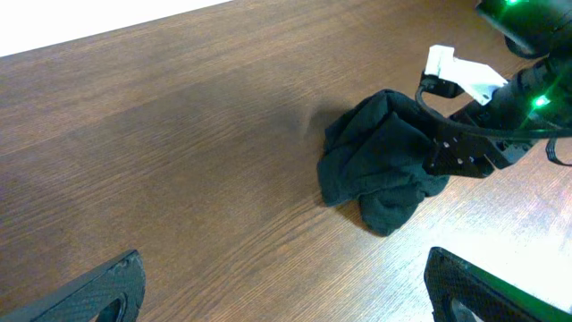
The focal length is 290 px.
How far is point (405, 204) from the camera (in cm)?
37.7
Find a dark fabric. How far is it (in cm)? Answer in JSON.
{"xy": [372, 173], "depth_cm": 37.6}
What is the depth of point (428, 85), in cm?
30.2
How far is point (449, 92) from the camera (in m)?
0.301
